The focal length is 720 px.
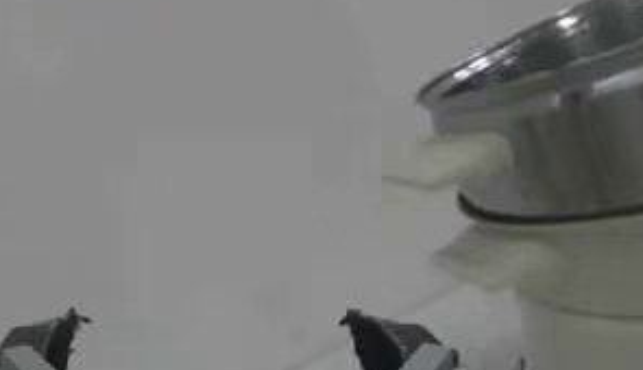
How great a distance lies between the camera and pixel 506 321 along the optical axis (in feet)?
2.124

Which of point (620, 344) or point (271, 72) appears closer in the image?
point (620, 344)

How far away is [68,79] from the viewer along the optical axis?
594 millimetres

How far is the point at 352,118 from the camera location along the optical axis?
0.686 metres

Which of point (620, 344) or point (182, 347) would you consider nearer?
point (620, 344)

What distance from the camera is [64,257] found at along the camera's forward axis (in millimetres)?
620

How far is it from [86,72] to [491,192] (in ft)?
1.209

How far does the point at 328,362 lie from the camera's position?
69.4 cm

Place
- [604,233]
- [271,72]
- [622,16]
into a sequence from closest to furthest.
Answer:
[604,233], [622,16], [271,72]

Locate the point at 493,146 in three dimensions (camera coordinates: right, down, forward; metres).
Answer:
(0.080, -0.019, 0.368)

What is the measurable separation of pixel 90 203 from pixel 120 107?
0.091 metres

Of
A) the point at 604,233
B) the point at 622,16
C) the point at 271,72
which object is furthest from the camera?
the point at 271,72

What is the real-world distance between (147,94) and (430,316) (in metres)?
0.335

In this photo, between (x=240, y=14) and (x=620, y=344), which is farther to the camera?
(x=240, y=14)

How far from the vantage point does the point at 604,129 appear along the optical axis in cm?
33.0

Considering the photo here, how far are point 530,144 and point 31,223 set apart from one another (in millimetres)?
436

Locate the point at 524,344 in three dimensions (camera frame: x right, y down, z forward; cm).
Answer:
(15.2, 12.4, 60.2)

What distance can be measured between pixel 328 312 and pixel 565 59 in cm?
31.1

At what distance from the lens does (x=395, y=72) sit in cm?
69.2

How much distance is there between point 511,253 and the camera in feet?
1.249

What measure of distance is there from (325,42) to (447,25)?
0.121m

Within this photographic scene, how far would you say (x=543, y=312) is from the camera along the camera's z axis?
0.408m

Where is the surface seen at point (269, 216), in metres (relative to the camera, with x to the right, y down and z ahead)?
(-0.051, 0.029, 0.676)
